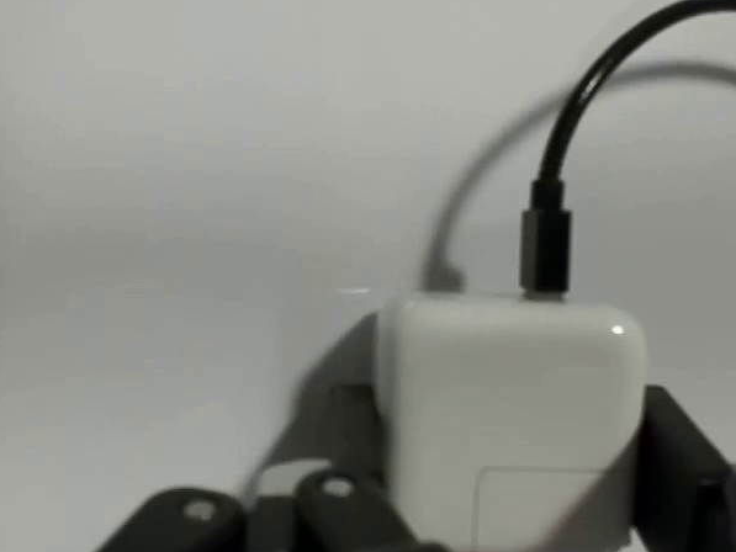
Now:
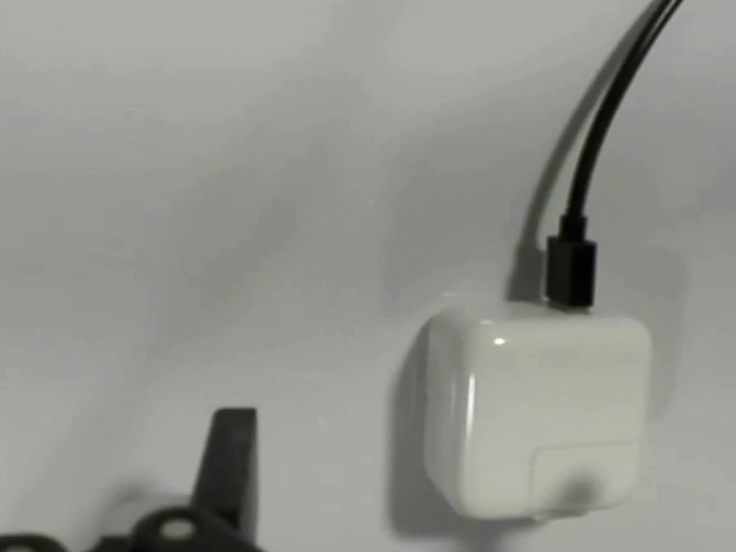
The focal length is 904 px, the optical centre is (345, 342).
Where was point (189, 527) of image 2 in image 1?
on the gripper
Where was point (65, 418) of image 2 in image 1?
out of view
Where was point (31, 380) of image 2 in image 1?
out of view
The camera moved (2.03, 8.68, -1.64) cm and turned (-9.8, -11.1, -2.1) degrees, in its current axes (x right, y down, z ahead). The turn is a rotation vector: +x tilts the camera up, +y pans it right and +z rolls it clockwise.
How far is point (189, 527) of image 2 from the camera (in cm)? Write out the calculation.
Same point in image 1: it moves with the camera, so can't triangulate
Depth ≈ 11.5 cm
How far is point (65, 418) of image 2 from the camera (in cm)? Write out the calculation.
Same point in image 1: out of view, so can't triangulate
Depth ≈ 20.3 cm
